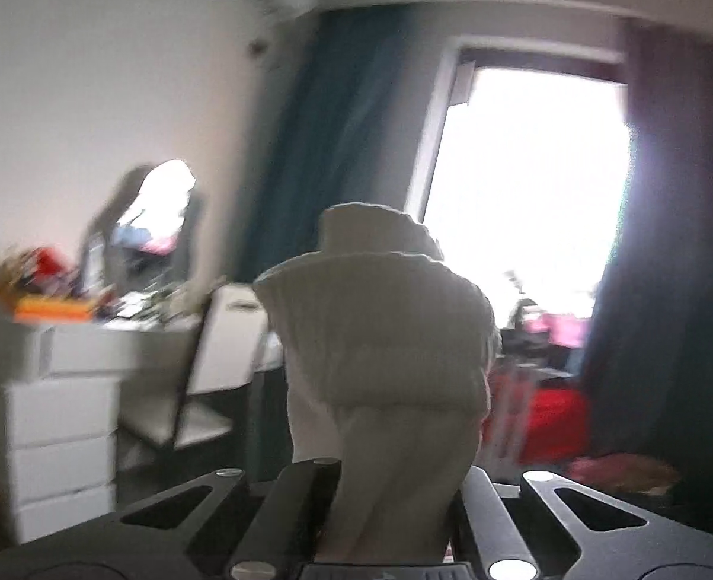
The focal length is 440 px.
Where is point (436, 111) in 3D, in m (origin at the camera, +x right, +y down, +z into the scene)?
(0.337, -0.791, 1.825)

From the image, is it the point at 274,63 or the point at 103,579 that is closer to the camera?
the point at 103,579

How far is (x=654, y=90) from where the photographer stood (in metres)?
1.35

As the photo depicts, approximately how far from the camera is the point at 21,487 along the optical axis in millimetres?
859

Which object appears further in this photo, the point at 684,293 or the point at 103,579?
the point at 684,293

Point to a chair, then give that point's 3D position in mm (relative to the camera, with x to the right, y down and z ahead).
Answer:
(204,375), at (-485, 262, 1335)

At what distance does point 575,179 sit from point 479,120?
499 mm

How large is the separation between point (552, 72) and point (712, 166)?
80.7cm

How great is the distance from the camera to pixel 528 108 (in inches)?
67.03

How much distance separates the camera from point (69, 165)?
121.3 centimetres

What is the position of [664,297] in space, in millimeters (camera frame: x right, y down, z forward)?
(1053, 0, 1269)

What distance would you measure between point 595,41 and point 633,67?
23.4cm

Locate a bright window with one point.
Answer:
[524,221]

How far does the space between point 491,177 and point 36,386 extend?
1763 millimetres

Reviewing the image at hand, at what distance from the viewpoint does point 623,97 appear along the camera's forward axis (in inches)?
56.03

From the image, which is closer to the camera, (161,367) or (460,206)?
(161,367)

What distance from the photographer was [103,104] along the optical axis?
1261 mm

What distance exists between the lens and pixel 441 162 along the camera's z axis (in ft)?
6.05

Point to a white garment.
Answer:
(381, 340)

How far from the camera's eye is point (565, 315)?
1.54 metres
